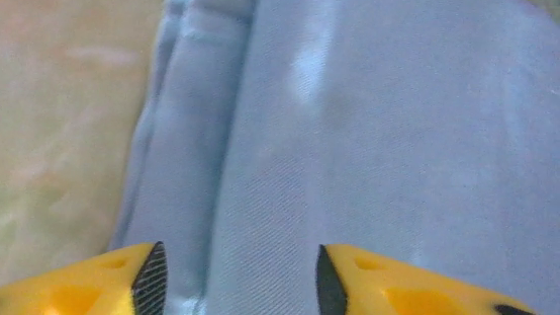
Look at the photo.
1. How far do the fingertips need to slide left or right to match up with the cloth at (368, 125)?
Right by 2.7 in.
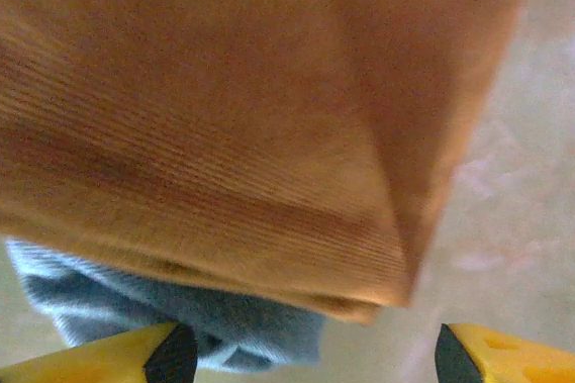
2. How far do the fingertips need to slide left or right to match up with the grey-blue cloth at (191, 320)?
Left by 1.1 in.
